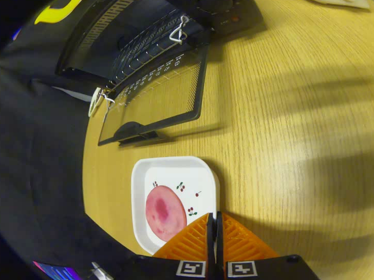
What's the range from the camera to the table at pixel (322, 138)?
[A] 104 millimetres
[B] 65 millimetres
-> A
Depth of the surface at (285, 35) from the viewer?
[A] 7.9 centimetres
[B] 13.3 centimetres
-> B
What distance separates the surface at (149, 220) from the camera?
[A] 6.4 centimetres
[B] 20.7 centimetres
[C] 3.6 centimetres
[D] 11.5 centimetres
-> B
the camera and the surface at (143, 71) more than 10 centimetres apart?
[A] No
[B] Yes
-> B
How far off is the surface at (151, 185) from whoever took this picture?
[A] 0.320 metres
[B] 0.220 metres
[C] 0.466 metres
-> B
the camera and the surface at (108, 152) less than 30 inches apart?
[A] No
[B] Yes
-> B
